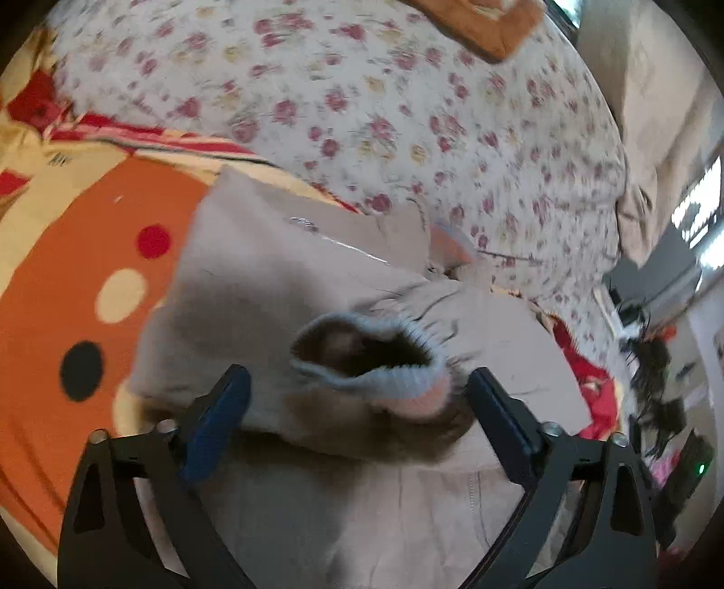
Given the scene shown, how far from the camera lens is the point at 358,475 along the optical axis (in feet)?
0.401

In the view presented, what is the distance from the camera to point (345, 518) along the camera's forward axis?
106mm

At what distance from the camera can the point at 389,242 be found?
0.293m

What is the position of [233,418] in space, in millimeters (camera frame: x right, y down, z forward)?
(-43, 42, 83)

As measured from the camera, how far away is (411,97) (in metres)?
0.279

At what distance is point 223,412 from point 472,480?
171 millimetres

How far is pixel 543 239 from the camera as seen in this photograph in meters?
0.432

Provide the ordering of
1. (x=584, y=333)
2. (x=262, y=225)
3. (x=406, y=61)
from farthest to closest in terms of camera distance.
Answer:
(x=584, y=333), (x=406, y=61), (x=262, y=225)

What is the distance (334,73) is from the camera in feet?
0.797

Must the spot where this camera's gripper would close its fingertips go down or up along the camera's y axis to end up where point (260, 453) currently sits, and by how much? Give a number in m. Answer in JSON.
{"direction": "down", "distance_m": 0.035}

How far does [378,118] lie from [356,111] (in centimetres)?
2.7

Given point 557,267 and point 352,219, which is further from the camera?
point 557,267

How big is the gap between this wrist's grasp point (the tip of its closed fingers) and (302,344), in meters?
0.034

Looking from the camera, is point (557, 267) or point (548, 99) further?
point (557, 267)

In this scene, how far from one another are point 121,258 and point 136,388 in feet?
0.303

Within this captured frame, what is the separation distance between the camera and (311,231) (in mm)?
228

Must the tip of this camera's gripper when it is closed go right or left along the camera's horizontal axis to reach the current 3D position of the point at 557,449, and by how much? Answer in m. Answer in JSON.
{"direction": "right", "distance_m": 0.054}

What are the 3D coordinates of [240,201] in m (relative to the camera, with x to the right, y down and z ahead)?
(-0.086, -0.070, 0.182)

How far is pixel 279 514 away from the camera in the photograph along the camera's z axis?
0.090m

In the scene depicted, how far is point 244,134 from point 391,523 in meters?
0.355

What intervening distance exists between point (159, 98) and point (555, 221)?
0.668 m

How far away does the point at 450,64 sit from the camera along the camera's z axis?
267 mm

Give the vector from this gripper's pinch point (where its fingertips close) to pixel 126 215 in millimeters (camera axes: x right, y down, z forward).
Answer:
(-173, -96, 18)

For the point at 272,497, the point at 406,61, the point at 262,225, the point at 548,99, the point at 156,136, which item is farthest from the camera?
the point at 548,99

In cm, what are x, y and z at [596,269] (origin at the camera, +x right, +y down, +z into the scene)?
(65.5, -7.6, 55.9)

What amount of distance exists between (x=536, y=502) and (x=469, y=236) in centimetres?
38.4

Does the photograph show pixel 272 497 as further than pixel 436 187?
No
